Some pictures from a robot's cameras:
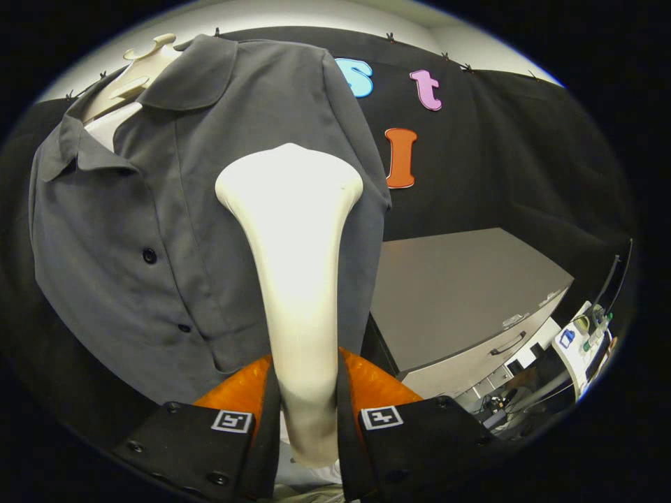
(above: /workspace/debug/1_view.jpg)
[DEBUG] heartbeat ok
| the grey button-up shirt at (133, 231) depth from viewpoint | 0.165m. |
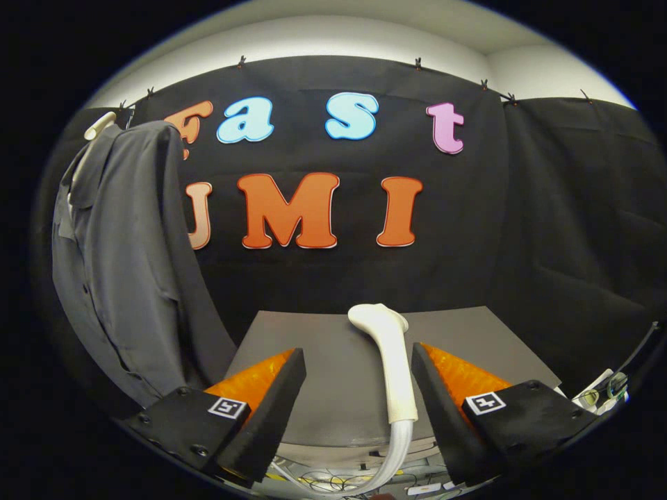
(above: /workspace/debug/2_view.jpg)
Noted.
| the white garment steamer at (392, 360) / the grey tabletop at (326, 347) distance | 0.145m. |
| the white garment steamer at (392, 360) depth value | 0.254m. |
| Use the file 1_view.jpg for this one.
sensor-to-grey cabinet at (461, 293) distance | 0.368m. |
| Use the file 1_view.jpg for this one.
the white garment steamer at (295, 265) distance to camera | 0.109m. |
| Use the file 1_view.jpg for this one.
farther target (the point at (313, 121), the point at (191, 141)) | The point at (313, 121). |
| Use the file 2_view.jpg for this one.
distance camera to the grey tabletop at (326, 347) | 0.364m. |
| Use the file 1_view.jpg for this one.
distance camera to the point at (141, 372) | 0.212m. |
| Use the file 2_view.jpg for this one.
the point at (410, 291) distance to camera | 1.004m. |
